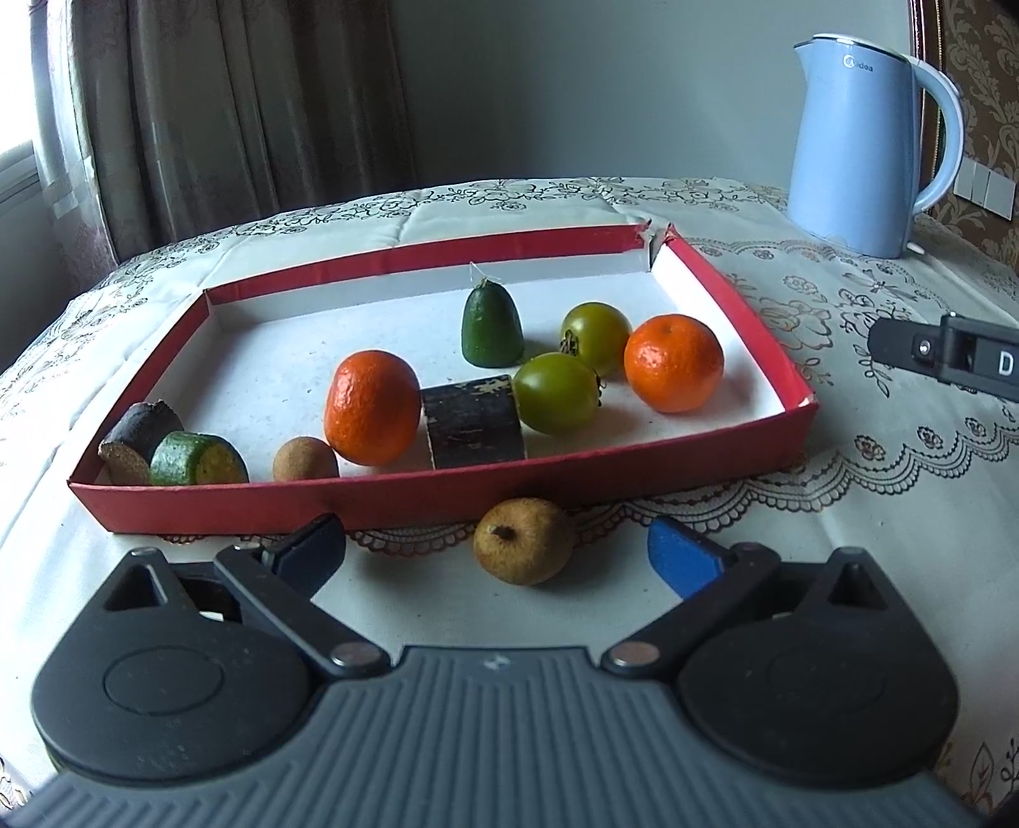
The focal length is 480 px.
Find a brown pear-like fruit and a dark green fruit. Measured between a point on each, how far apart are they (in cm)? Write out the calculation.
Brown pear-like fruit: at (524, 540), depth ≈ 13.0 cm
Dark green fruit: at (492, 327), depth ≈ 22.2 cm
Difference across the image ≈ 7.5 cm
Depth difference = 22.2 - 13.0 = 9.2 cm
Total distance = sqrt(difference across the image^2 + depth difference^2) = sqrt(7.5^2 + 9.2^2) = 11.9 cm
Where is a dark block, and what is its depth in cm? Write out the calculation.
Position in the image: (475, 424)
Opposite edges: (428, 431), (517, 416)
Span in pixels = sqrt((517 - 428)^2 + (431 - 416)^2) = 90 px
Physical span ≈ 3.1 cm
Distance = focal length * physical span / span in pixels = 480 * 3.1 / 90 = 16.5 cm
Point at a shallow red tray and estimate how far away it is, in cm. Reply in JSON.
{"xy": [574, 465], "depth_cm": 14.1}
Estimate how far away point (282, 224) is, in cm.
49.4
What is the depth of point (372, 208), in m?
0.492
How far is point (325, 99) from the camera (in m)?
0.895
